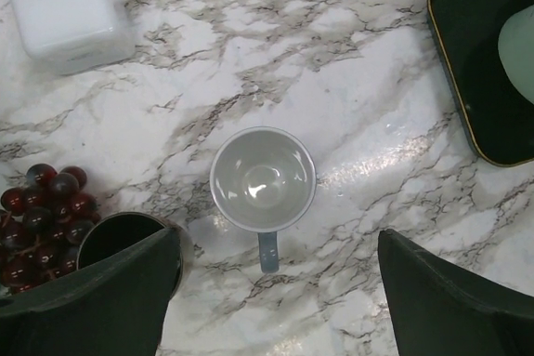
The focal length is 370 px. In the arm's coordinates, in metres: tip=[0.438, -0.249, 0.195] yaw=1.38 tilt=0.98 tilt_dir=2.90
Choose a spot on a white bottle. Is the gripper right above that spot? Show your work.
White bottle: pixel (74, 29)
Going straight down, the gripper lands at: (273, 235)
Gap right in the picture ≈ -0.152 m
Gap up in the picture ≈ 0.157 m
Picture right, in the arm's axes = (cos(yaw), sin(yaw)) = (cos(1.38), sin(1.38)) = (0.190, 0.982)
Picture up, in the arm's axes = (-sin(yaw), cos(yaw)) = (-0.982, 0.190)
Move = gap right · picture right + gap up · picture up = -0.152 · (0.190, 0.982) + 0.157 · (-0.982, 0.190) = (-0.183, -0.119) m
Goal = tip + move = (0.438, -0.249) + (-0.183, -0.119) = (0.255, -0.368) m
Length of the move = √((-0.183)² + (-0.119)²) = 0.218 m
Lined up (within 0.02 m)? 0.218 ≥ 0.02, so no
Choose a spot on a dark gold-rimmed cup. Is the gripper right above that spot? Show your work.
Dark gold-rimmed cup: pixel (120, 230)
Going straight down, the gripper lands at: (273, 235)
Gap right in the picture ≈ -0.100 m
Gap up in the picture ≈ 0.004 m
Picture right, in the arm's axes = (cos(yaw), sin(yaw)) = (cos(1.38), sin(1.38)) = (0.190, 0.982)
Picture up, in the arm's axes = (-sin(yaw), cos(yaw)) = (-0.982, 0.190)
Move = gap right · picture right + gap up · picture up = -0.100 · (0.190, 0.982) + 0.004 · (-0.982, 0.190) = (-0.023, -0.097) m
Goal = tip + move = (0.438, -0.249) + (-0.023, -0.097) = (0.415, -0.346) m
Length of the move = √((-0.023)² + (-0.097)²) = 0.100 m
Lined up (within 0.02 m)? 0.100 ≥ 0.02, so no
